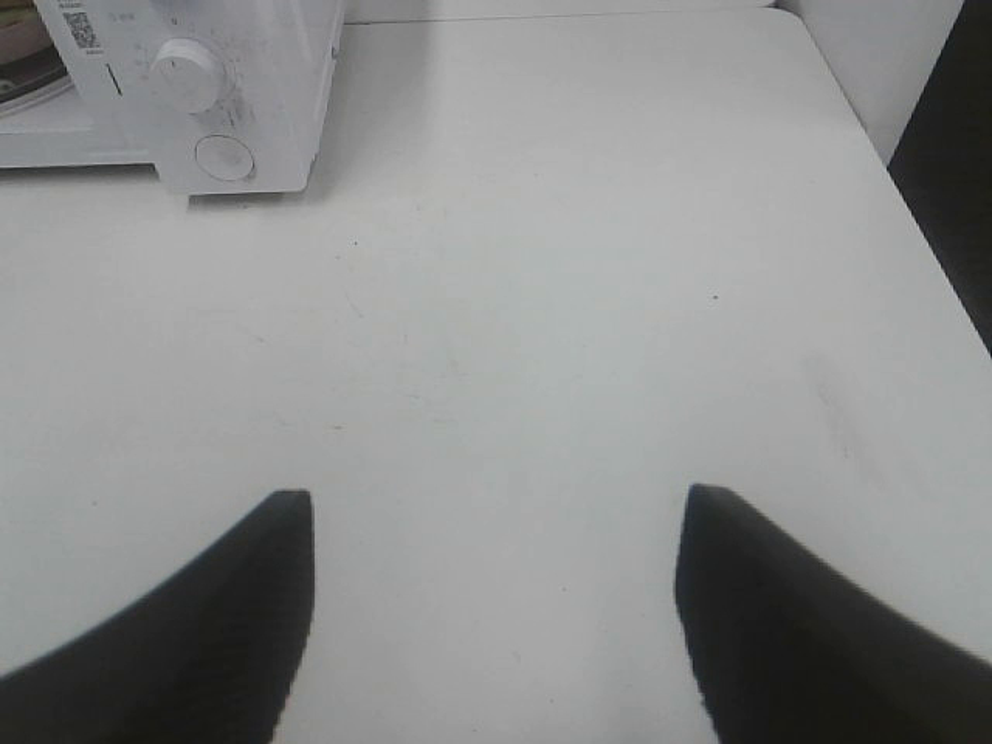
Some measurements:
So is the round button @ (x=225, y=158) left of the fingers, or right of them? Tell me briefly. It's left for the round button @ (x=225, y=158).
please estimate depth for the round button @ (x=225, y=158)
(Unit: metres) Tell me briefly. Roughly 0.491 m from the viewpoint.
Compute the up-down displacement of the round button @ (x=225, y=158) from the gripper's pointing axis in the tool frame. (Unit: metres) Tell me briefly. Estimate: 0.006 m up.
